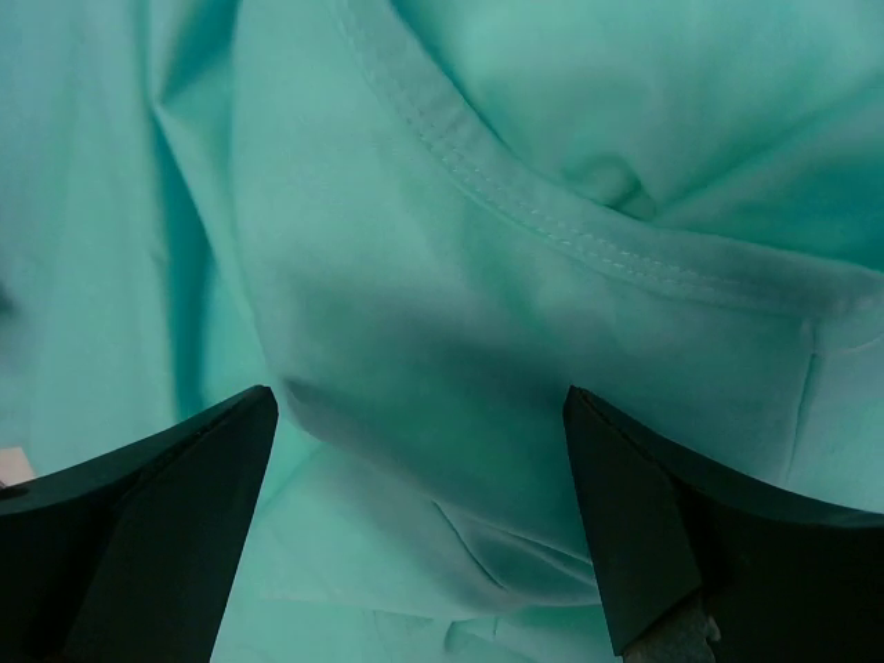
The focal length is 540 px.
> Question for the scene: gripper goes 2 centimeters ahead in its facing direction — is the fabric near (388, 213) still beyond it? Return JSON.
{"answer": true}
